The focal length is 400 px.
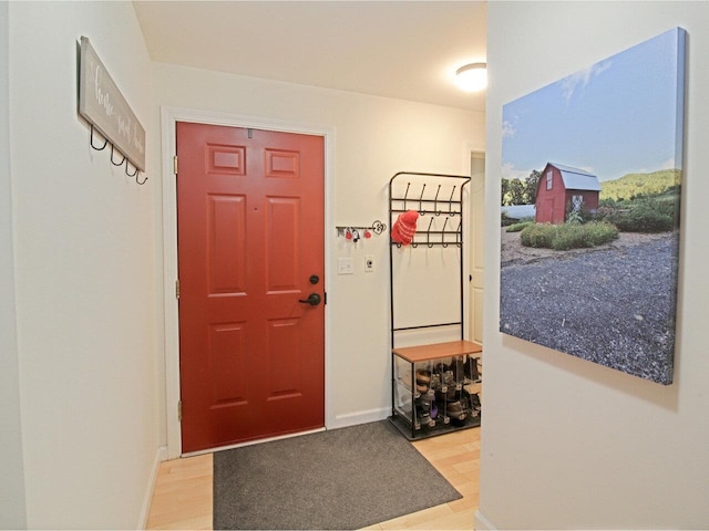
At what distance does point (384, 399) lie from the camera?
9.73 ft

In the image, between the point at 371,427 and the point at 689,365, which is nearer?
the point at 689,365

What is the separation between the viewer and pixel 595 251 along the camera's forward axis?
1195 mm

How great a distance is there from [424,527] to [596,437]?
99 centimetres

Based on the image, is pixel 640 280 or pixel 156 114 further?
pixel 156 114

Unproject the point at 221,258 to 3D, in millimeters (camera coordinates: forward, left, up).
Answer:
(2492, 828, 45)

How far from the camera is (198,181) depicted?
243 cm

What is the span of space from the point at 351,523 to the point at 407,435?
0.89m

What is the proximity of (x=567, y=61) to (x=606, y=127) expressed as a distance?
32cm

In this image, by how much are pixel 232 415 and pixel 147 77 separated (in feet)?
6.71

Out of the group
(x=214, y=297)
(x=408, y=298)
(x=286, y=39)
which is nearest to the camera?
(x=286, y=39)

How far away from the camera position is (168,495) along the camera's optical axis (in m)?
2.08

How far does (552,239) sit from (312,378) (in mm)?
1911

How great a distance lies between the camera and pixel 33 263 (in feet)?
2.58

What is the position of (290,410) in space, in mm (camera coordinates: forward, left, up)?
(2703, 429, -980)

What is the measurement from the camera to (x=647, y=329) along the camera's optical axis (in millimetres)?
1062

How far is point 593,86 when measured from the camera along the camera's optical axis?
3.90 ft

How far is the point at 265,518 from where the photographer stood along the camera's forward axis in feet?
6.22

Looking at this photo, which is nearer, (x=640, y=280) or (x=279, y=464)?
(x=640, y=280)

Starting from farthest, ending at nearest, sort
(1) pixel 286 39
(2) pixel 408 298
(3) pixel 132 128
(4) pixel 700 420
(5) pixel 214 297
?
(2) pixel 408 298 > (5) pixel 214 297 > (1) pixel 286 39 > (3) pixel 132 128 > (4) pixel 700 420

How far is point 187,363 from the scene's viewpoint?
8.05 ft

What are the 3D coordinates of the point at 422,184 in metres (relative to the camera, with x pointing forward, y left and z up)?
(2.99, -0.51, 0.61)

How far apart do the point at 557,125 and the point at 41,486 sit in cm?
165
